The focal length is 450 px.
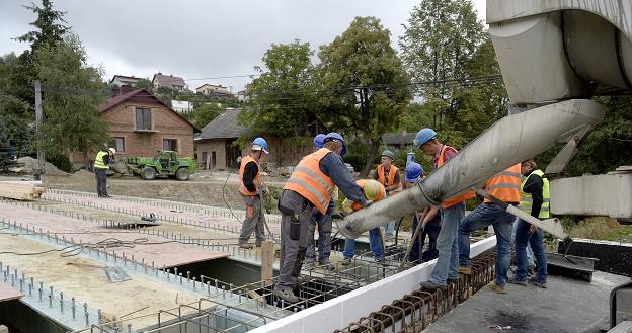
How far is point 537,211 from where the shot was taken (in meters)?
4.75

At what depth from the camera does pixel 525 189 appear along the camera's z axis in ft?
15.8

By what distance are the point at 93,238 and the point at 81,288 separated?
8.54 ft

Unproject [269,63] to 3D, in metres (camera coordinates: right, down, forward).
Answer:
(-3.35, -7.51, 33.00)

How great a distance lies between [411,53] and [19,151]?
24.0 m

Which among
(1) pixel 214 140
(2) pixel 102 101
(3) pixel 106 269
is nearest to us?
(3) pixel 106 269

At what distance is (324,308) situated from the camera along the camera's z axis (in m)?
3.16

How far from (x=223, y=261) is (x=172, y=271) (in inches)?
27.6

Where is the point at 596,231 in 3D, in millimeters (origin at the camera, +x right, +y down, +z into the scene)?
(6222, 1440, 10086)

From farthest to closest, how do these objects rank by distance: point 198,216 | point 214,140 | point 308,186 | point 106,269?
point 214,140
point 198,216
point 106,269
point 308,186

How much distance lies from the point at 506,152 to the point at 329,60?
95.3 ft

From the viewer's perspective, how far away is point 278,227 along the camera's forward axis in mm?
8109

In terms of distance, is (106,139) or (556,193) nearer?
(556,193)

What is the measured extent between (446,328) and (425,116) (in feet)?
74.0

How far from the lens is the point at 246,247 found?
6.14m

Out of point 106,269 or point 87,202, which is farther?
point 87,202

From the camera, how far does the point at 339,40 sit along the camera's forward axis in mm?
30547

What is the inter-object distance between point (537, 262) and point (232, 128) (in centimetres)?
3525

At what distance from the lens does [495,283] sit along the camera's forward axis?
15.5 ft

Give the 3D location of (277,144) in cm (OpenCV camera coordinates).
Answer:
(-302, -173, 3519)

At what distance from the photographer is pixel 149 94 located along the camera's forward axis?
109 ft

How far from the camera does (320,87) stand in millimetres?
31844

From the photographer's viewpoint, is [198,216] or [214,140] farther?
[214,140]
